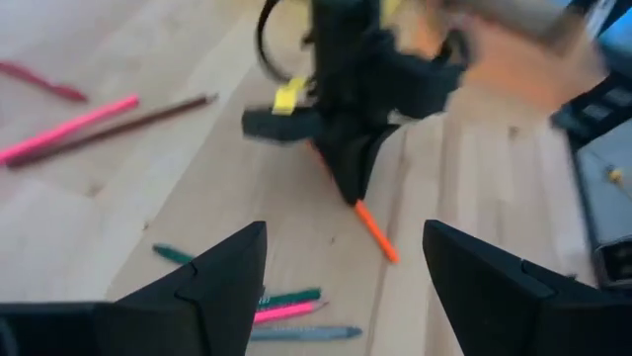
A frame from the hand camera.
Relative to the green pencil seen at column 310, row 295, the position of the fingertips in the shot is higher.
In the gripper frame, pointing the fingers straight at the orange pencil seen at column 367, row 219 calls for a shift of 34 mm right and 77 mm down.
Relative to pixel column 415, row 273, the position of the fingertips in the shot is higher.
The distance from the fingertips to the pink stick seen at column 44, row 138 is 273 mm.
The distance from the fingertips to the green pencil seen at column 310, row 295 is 153 mm.
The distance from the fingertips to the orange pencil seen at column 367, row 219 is 186 mm.
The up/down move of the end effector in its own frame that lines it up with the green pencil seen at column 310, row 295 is 111 mm down.
